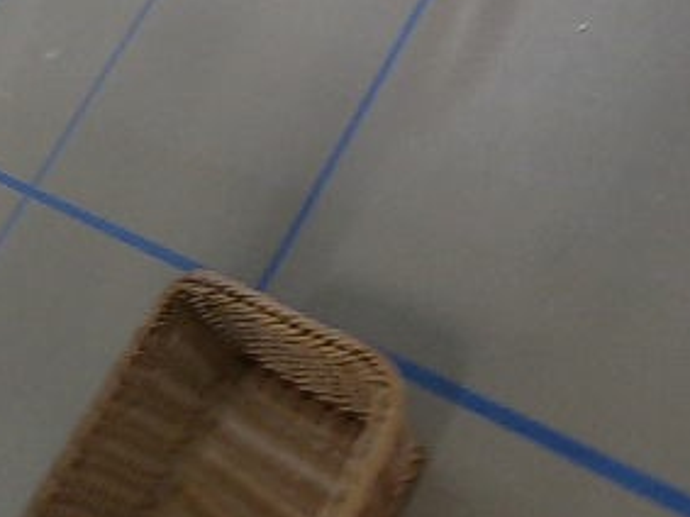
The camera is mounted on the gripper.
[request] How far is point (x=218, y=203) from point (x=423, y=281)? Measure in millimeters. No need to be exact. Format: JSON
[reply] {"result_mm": 238}
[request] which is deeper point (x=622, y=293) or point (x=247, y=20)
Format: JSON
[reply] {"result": "point (x=247, y=20)"}
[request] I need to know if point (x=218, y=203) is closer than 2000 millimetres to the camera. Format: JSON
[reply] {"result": true}
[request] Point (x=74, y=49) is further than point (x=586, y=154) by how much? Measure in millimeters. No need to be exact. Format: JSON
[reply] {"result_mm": 527}
